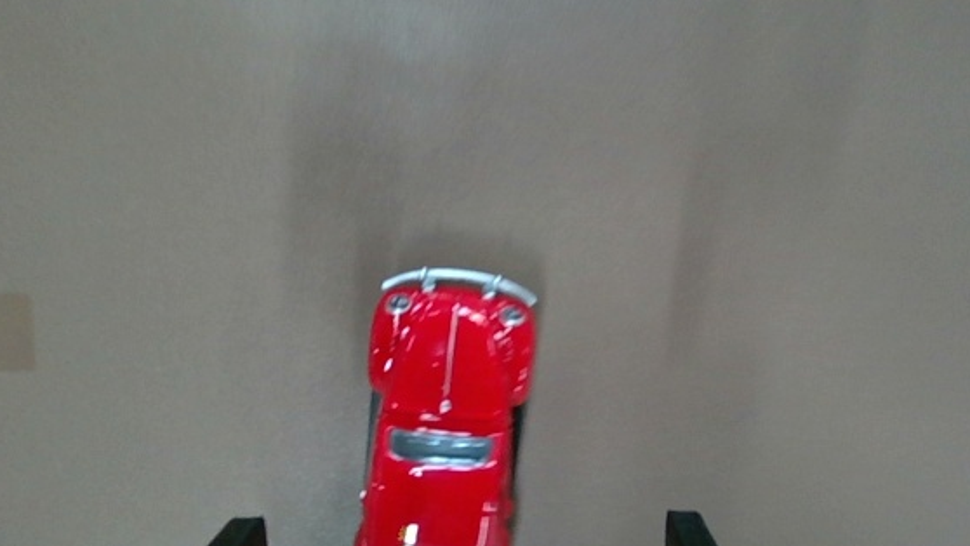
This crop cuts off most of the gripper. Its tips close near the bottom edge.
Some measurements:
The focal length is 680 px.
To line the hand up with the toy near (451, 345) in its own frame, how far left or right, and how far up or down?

left: 0.5 cm, up: 4.3 cm

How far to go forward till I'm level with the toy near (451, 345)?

1.1 cm

